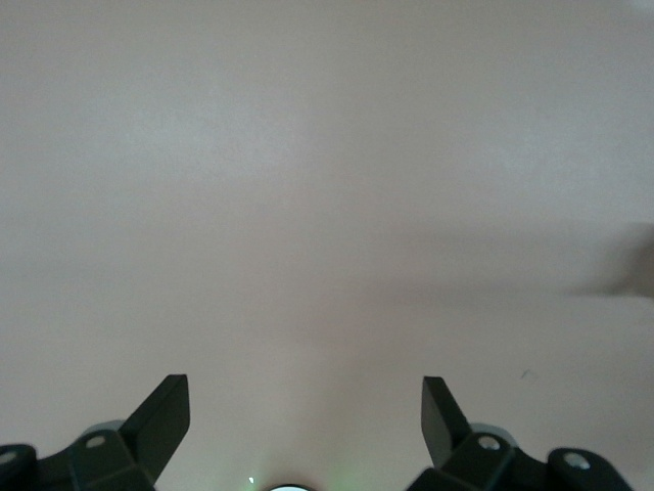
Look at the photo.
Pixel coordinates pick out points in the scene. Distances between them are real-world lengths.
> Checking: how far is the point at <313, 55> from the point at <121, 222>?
39.7 cm.
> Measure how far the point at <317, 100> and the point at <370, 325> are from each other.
36.6 cm.
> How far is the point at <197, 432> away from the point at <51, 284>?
35.3 cm.
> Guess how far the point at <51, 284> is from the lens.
65.2 cm.
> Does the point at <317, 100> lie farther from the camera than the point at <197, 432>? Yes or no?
No.
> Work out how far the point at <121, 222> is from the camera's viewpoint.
63.1 cm.
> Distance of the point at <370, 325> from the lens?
65.8 cm.
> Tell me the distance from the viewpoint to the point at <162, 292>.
65.2 cm.
